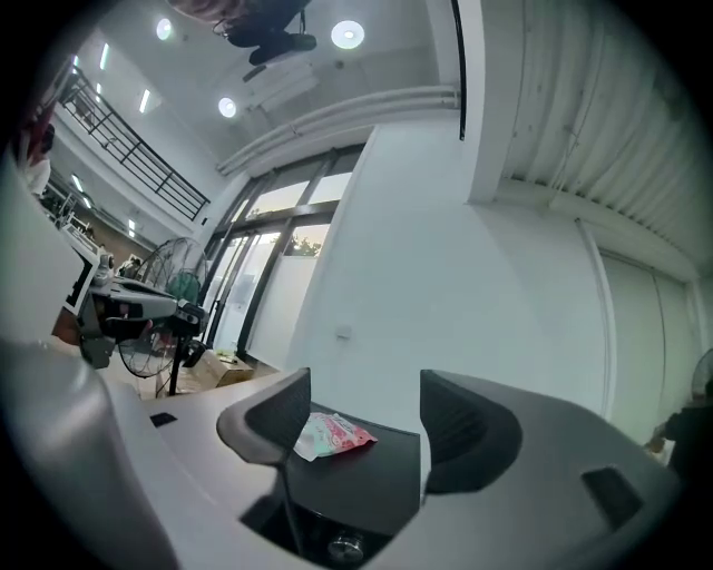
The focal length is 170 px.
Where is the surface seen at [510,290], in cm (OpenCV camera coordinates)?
(104.6, 2.6, 92.4)

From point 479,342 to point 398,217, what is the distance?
3.833 feet

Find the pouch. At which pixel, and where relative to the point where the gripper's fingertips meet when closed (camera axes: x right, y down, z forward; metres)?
(331, 435), offset (-0.071, 0.366, 0.266)

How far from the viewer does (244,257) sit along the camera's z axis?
2.444m

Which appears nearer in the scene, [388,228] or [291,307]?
[388,228]

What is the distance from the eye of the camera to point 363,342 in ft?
3.588

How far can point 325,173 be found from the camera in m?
2.884

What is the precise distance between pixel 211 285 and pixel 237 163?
150.21 inches

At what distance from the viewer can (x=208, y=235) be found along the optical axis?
129.31 inches

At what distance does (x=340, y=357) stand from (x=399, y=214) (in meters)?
1.290

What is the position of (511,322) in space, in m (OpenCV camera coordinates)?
(0.993, 0.234, 0.853)

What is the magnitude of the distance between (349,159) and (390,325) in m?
3.372

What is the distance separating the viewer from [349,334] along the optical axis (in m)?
1.142

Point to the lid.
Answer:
[384, 473]

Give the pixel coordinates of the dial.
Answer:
(344, 547)

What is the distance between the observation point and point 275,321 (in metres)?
1.807

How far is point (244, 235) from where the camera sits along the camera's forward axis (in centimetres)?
270.4

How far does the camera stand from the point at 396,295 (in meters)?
1.150

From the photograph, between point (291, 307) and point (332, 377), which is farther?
point (291, 307)

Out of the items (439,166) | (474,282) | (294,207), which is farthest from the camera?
(294,207)
